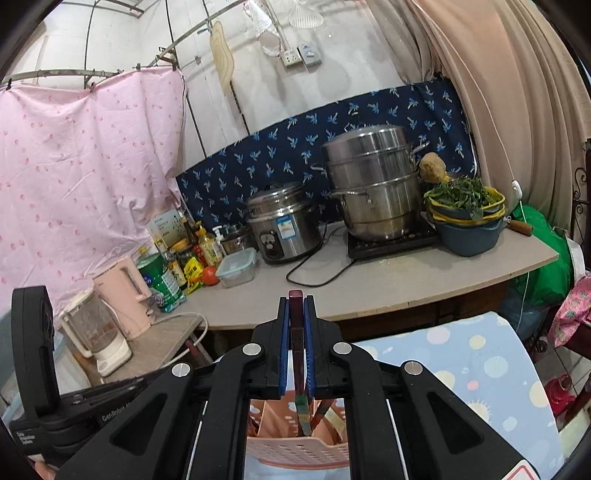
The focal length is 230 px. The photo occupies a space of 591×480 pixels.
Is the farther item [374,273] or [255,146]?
[255,146]

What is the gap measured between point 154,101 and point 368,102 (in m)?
1.034

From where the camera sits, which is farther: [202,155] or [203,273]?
[202,155]

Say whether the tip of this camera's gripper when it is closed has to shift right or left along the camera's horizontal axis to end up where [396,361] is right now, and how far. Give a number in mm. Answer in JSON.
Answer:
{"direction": "right", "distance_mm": 175}

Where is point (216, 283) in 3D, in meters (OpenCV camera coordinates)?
(-0.317, 0.137, 0.853)

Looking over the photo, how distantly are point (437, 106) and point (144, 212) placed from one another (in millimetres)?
1375

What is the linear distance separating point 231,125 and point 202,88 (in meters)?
0.308

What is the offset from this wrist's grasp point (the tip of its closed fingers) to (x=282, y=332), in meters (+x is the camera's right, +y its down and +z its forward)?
(-0.007, -0.002, -0.038)

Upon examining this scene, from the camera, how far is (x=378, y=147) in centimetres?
52.1

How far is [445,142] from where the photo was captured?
68.9 centimetres

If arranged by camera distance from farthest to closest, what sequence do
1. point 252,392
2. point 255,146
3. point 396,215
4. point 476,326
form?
point 255,146
point 396,215
point 476,326
point 252,392

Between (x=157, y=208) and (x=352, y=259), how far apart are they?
37.56 inches

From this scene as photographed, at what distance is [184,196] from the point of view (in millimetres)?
1133

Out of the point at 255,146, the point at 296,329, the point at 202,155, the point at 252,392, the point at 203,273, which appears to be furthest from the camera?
the point at 202,155

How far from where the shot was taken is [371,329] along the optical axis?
52.3 cm

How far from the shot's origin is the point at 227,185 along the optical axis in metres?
1.053

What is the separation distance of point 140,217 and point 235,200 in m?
0.487

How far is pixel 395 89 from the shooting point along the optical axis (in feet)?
2.327

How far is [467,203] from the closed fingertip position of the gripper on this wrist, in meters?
0.484

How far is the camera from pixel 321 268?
2.316ft

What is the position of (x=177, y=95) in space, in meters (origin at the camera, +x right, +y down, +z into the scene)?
(-0.657, -0.836, 0.922)

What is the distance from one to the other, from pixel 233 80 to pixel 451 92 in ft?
3.378

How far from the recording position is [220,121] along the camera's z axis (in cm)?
101.8

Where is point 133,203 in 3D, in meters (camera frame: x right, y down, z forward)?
(-0.750, -0.205, 0.837)

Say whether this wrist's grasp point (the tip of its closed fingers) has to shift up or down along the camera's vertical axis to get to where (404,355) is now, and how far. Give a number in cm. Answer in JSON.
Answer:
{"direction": "down", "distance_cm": 15.7}

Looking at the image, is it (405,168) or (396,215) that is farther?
(396,215)

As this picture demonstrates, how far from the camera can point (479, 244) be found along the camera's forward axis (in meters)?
0.446
